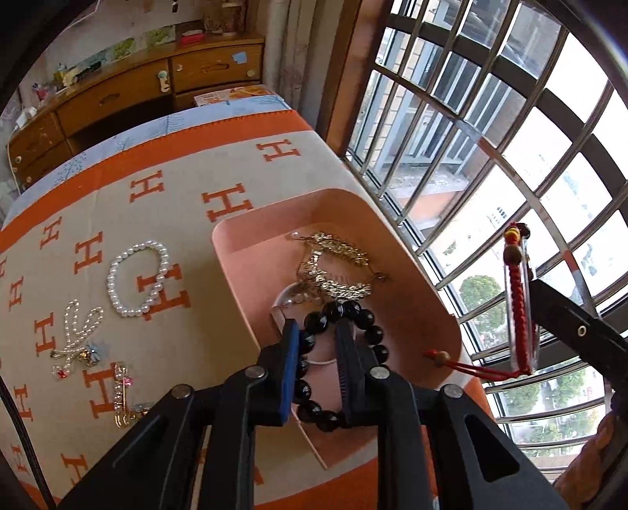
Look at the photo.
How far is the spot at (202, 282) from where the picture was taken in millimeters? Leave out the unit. 189
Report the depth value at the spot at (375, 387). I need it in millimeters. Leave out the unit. 72
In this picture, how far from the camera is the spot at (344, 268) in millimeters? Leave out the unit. 213
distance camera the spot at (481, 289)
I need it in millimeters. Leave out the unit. 510
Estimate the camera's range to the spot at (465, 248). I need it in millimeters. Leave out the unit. 516
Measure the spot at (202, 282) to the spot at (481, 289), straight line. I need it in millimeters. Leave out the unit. 620
